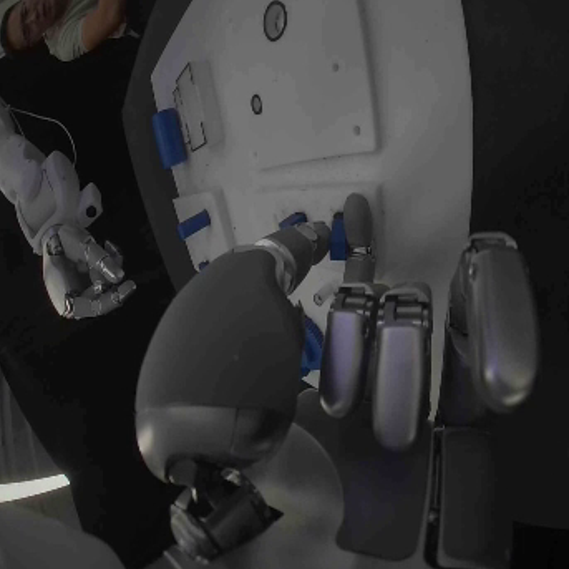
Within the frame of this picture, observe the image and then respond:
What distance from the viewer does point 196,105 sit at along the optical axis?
18.5 centimetres

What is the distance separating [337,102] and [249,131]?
0.08m

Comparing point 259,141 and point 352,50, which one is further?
point 259,141

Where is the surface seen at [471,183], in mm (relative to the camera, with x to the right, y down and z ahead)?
(92, -39, 81)

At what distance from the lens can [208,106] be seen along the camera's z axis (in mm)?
183

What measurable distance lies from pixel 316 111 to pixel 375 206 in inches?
2.29

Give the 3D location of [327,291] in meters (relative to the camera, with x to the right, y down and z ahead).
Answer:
(0.035, 0.004, 0.179)

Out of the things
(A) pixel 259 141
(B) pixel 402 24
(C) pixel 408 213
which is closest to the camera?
(B) pixel 402 24

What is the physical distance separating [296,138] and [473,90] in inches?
4.23

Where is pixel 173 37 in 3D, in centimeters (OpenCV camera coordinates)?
(-15.3, -24.5, 20.0)

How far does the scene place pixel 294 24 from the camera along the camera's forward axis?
3.89 inches

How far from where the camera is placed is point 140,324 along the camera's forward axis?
45.77 inches

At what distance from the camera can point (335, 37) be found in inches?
3.47

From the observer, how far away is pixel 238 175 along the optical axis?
0.21 m

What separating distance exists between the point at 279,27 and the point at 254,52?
0.03 m

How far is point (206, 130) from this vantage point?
0.19 metres

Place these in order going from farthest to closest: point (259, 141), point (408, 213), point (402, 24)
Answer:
point (259, 141), point (408, 213), point (402, 24)

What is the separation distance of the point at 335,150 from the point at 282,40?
0.227 ft

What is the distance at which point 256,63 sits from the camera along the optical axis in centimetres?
13.0

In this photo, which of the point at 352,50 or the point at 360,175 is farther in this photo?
the point at 360,175

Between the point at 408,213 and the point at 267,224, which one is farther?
the point at 267,224

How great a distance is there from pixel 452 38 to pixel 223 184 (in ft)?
0.74

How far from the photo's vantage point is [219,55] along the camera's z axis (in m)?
0.16
